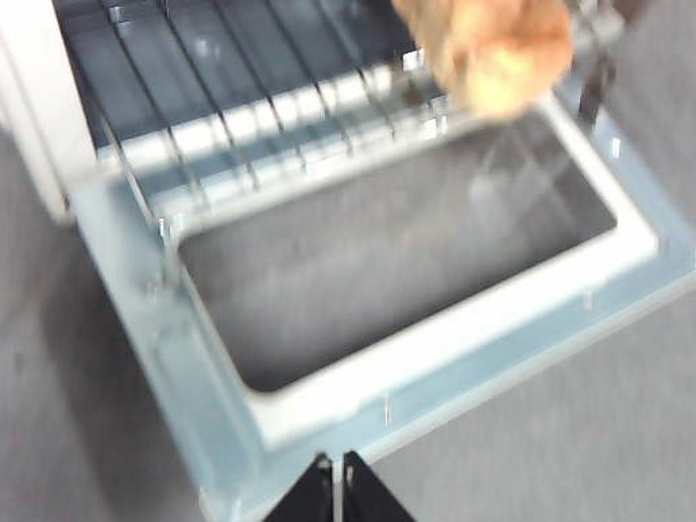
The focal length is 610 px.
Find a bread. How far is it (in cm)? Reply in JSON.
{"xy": [495, 53], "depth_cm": 25.7}
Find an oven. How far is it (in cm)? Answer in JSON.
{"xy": [339, 256], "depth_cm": 34.2}
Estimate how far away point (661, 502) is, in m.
0.324
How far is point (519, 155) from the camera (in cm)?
39.5
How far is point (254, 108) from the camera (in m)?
0.289
